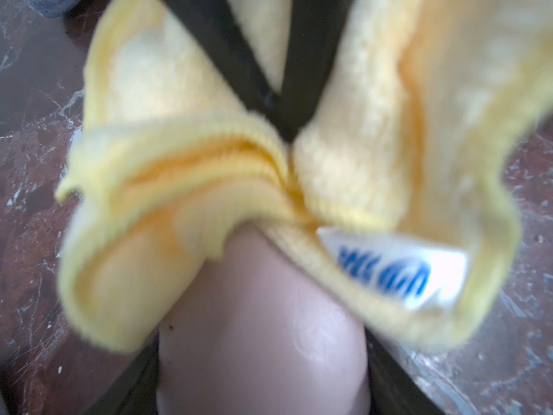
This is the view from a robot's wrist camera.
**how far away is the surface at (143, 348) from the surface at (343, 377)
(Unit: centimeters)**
7 cm

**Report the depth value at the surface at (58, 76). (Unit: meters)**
0.19 m

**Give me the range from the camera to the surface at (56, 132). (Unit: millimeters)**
174 mm

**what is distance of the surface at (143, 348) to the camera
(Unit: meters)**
0.08 m

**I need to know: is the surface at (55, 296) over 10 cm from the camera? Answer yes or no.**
yes

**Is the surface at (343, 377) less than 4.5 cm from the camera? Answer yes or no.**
no

